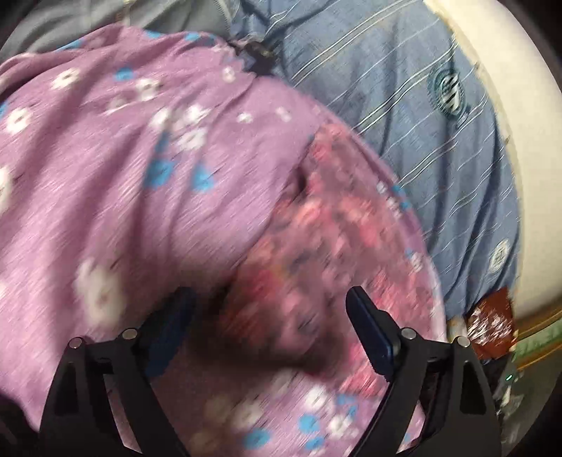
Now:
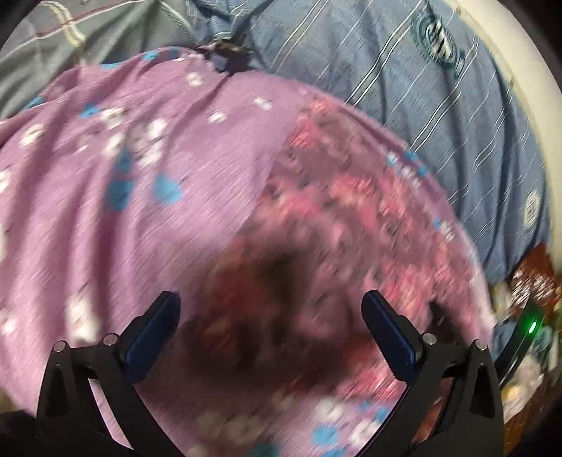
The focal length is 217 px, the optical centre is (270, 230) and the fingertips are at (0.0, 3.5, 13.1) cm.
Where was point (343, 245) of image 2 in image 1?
[343, 255]
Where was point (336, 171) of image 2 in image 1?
[343, 190]
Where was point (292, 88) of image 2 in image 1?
[308, 105]
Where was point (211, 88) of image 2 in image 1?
[244, 88]
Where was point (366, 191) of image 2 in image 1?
[367, 211]
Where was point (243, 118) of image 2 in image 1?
[268, 125]
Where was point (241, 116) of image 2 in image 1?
[265, 122]
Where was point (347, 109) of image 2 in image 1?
[352, 137]
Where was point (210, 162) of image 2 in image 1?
[239, 160]
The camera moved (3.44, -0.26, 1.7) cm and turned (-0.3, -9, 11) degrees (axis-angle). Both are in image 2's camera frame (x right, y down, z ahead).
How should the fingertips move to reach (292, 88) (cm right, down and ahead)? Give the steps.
Same point in image 1: (308, 105)
Lens distortion: too large to triangulate
Depth by eye ≈ 24.9 cm
Right of the camera ≈ 3.1 cm
Down from the camera ≈ -19.2 cm
From the fingertips = (right, down, depth) − fingertips = (3.1, -19.2, 24.9) − (0.0, 3.5, 13.1) = (3.1, -22.7, 11.8) cm
If I closed now, would that point be between the fingertips? no
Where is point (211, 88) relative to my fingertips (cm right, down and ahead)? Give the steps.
Same point in image 1: (244, 88)
Lens distortion: large, but it mostly cancels out here
Corrected for the turn = (244, 88) rotated by (0.3, 9, -11) degrees = (252, 93)
Shift in x = 252 − 211 = 41 px
Pixels from centre = 252 − 270 = -18 px
Depth = (focal length × move right − pixels from centre × move ahead) / shift = (217 × 3.44 − (-18) × 1.7) / 41 = (746.48 − (-30.6)) / 41 = 777.08 / 41 = 19.0 cm
Right of the camera ≈ -6.2 cm
Down from the camera ≈ -15.1 cm
From the fingertips = (right, down, depth) − fingertips = (-6.2, -15.1, 19.0) − (0.0, 3.5, 13.1) = (-6.2, -18.6, 5.9) cm
If I closed now, would that point be between the fingertips? no
